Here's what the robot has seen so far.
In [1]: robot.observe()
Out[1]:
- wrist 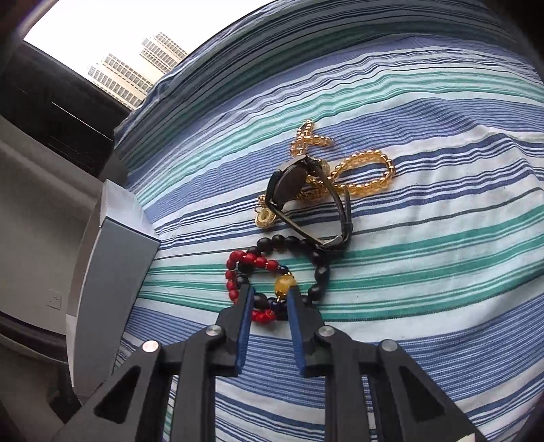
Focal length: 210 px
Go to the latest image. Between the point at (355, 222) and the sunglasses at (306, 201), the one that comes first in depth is the point at (355, 222).
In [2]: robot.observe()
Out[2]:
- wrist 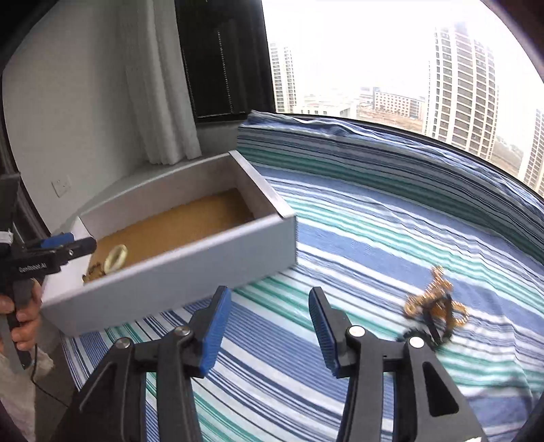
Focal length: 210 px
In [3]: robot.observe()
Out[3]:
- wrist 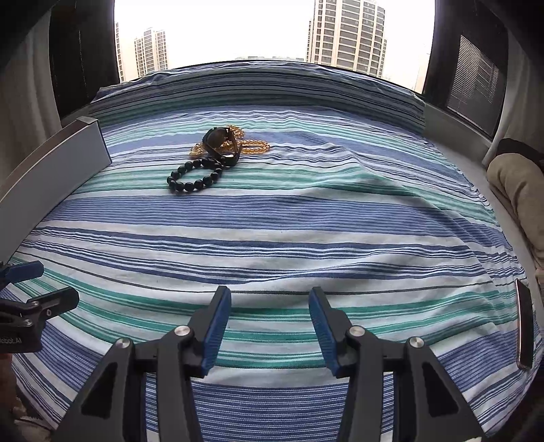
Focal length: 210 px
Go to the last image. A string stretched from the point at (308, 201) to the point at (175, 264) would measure 6.2 in.
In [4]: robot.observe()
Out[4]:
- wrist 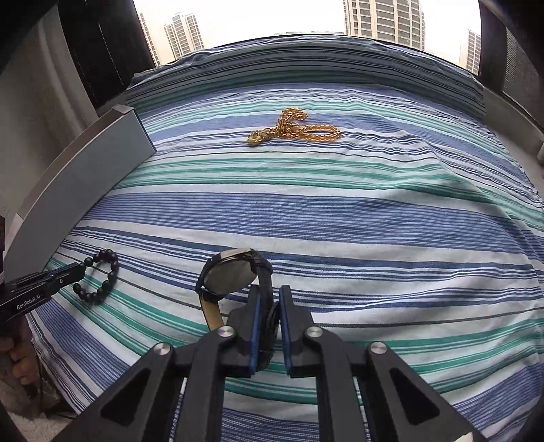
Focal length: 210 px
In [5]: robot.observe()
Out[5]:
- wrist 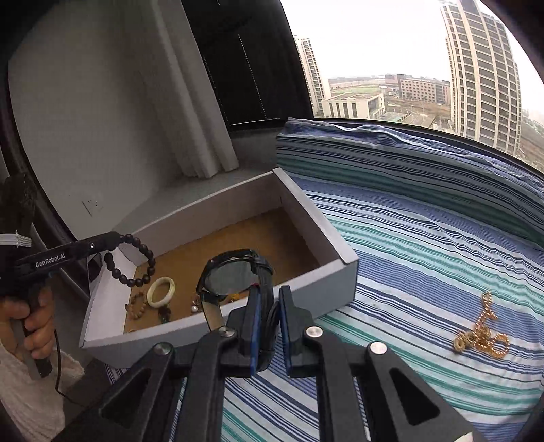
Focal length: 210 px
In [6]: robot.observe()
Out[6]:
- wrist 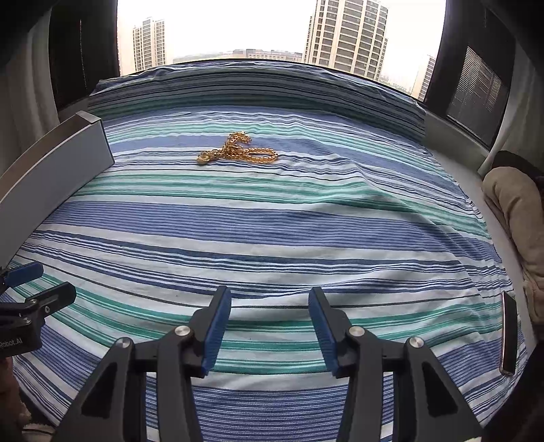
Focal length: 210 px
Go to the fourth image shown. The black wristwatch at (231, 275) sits 5.0 in from the camera.
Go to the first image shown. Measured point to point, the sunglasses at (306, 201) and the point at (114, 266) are 10.9 in apart.
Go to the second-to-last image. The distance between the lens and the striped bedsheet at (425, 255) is 11.8 in.
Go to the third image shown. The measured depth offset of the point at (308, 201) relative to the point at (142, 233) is 1.5 in.
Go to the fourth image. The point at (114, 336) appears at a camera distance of 5.7 in.
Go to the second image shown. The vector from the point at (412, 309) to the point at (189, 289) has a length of 12.2 in.
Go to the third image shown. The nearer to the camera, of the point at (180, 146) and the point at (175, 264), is the point at (175, 264).
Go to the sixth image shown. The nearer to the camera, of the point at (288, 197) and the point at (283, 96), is the point at (288, 197).
